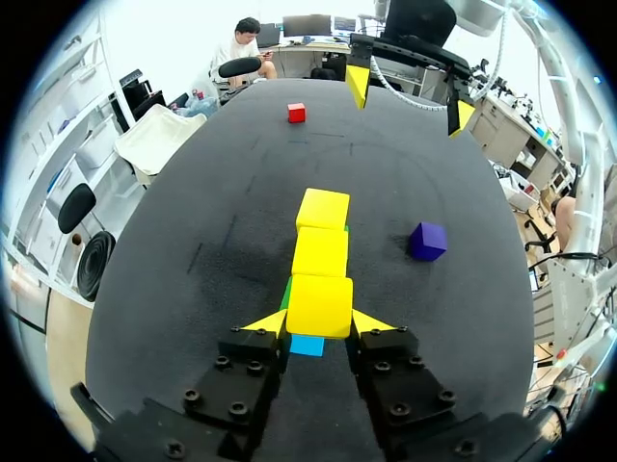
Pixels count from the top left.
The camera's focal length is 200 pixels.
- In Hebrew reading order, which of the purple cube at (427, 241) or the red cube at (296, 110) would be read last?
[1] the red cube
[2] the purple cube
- 1
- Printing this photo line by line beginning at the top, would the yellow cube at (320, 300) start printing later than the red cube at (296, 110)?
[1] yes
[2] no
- 1
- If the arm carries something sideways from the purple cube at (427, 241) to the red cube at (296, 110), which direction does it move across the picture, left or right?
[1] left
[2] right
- 1
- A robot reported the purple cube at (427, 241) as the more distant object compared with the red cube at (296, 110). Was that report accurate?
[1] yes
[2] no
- 2
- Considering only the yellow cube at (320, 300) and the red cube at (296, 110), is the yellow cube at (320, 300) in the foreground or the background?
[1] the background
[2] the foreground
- 2
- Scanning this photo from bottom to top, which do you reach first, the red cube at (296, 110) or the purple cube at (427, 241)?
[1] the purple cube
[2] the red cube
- 1
